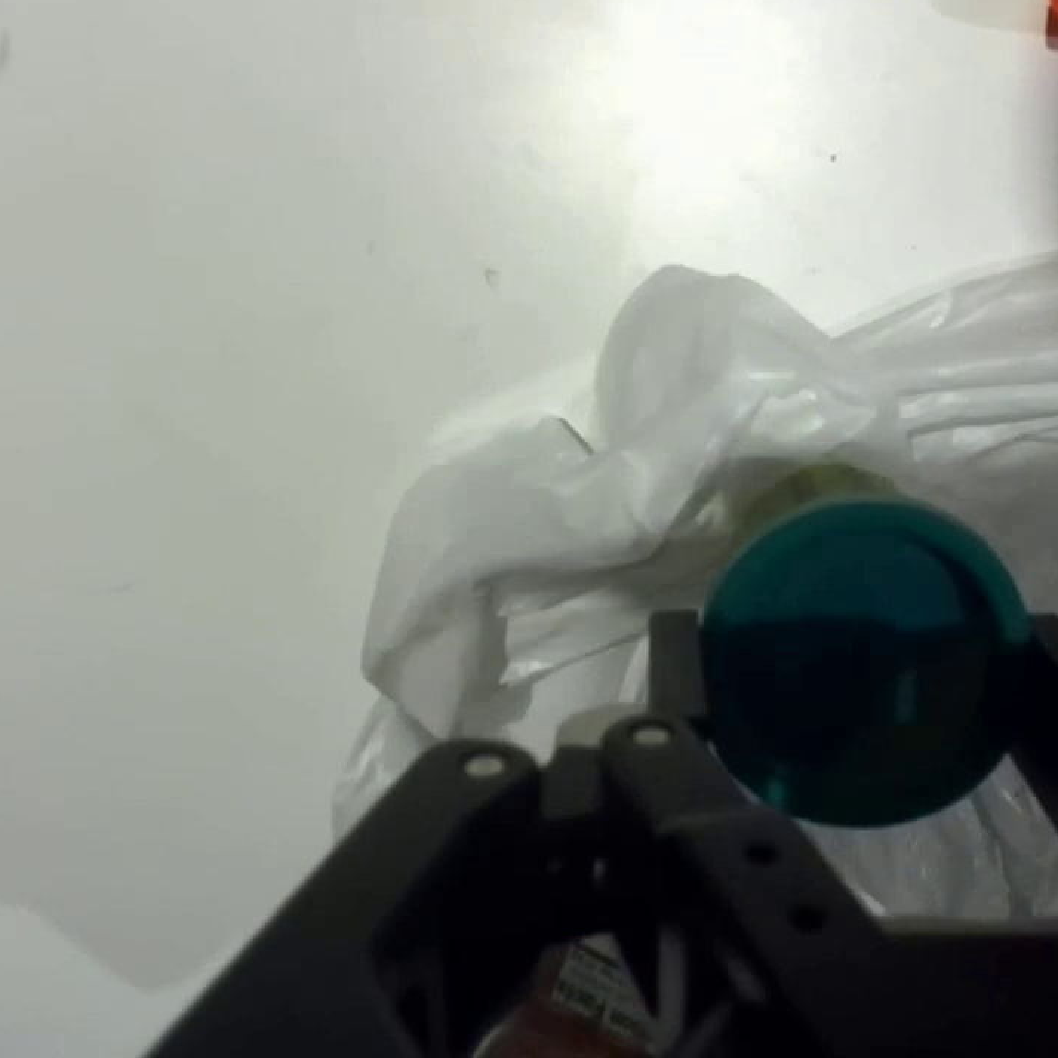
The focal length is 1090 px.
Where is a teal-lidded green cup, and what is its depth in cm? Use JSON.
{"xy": [864, 615], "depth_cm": 16.0}
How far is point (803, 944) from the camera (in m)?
0.09
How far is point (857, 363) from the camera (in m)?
0.21
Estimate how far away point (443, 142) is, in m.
0.23
